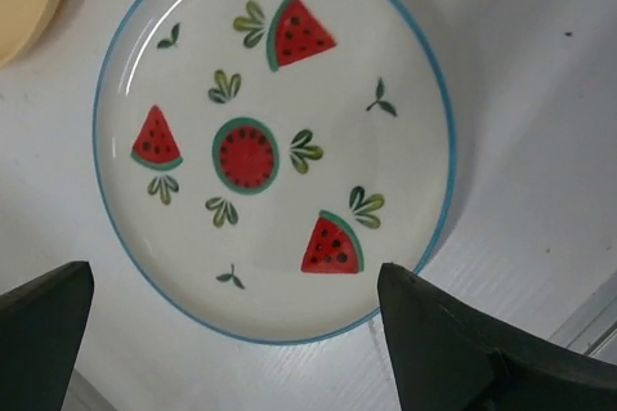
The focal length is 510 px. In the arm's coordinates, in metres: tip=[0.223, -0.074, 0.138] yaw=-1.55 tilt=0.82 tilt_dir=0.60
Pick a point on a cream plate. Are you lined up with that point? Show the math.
Cream plate: at (273, 137)
Spot straight below the gripper: (364, 206)
Gap right in the picture ≈ -0.050 m
Gap up in the picture ≈ 0.032 m
Picture right, in the arm's axes = (cos(yaw), sin(yaw)) = (cos(-1.55), sin(-1.55)) = (0.021, -1.000)
Picture up, in the arm's axes = (-sin(yaw), cos(yaw)) = (1.000, 0.021)
Move = gap right × picture right + gap up × picture up = -0.050 × (0.021, -1.000) + 0.032 × (1.000, 0.021) = (0.031, 0.051) m
Goal = tip + move = (0.223, -0.074) + (0.031, 0.051) = (0.254, -0.023) m
Distance to move = √(0.031² + 0.051²) = 0.060 m
Lined up (within 0.02 m)? 0.060 ≥ 0.02, so no
